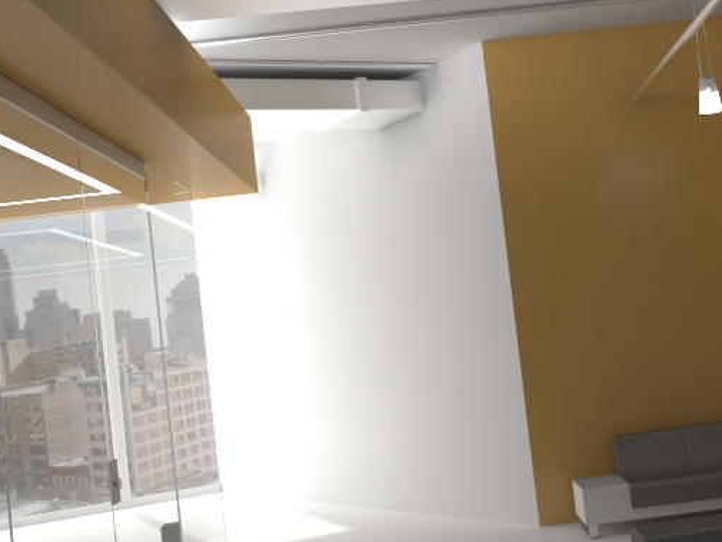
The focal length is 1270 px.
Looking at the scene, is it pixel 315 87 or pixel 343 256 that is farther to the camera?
pixel 343 256

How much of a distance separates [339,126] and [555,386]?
3676 millimetres

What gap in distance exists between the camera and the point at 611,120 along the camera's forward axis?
1162 centimetres

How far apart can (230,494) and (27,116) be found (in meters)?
12.1

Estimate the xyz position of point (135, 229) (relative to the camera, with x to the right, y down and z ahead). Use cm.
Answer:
(-151, -28, 874)

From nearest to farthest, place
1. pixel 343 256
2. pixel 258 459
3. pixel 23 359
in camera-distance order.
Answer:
pixel 23 359 → pixel 343 256 → pixel 258 459

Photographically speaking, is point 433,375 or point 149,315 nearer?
point 149,315

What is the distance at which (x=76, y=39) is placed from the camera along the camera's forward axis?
5742 mm

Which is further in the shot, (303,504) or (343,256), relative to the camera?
(303,504)

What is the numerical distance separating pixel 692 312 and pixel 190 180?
15.4ft

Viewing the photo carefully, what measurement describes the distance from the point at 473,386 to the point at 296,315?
4.10 m

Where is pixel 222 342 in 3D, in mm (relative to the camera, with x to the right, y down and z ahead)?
(-1940, 1007, 18213)

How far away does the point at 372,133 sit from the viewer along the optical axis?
45.2 feet

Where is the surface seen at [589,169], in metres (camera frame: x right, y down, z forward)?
(2.12, -0.94, 11.61)

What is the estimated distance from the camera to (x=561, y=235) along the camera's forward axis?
1159cm

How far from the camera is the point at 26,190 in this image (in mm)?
6458

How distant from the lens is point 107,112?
24.1 feet

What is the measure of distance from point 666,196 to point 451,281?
231 centimetres

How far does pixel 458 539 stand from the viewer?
11.3 meters

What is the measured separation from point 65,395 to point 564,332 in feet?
19.3

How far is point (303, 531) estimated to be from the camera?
43.4ft

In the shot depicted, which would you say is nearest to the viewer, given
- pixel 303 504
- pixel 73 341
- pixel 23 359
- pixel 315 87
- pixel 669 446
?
pixel 23 359

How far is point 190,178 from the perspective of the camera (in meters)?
10.2
